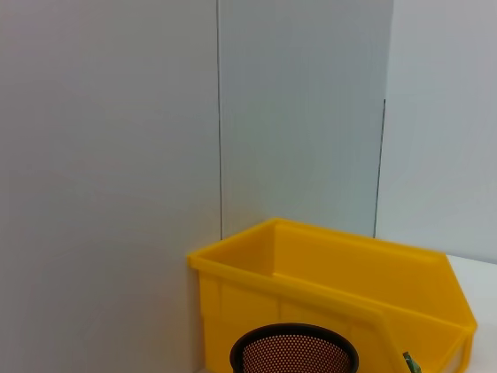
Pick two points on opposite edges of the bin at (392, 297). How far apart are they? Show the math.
Actual span: about 23.7 cm
Edge pixels: (200, 296), (469, 354)
Span in the image = sqrt((469 - 200)^2 + (354 - 296)^2) = 275 px
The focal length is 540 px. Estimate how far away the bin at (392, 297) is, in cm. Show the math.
Depth = focal length * actual span / span in the image = 540 * 23.7 / 275 = 46.5 cm
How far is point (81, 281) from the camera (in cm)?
37.3
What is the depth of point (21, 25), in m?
0.303
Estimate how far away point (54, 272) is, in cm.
35.2
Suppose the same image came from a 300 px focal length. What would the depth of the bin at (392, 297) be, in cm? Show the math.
Depth = focal length * actual span / span in the image = 300 * 23.7 / 275 = 25.9 cm
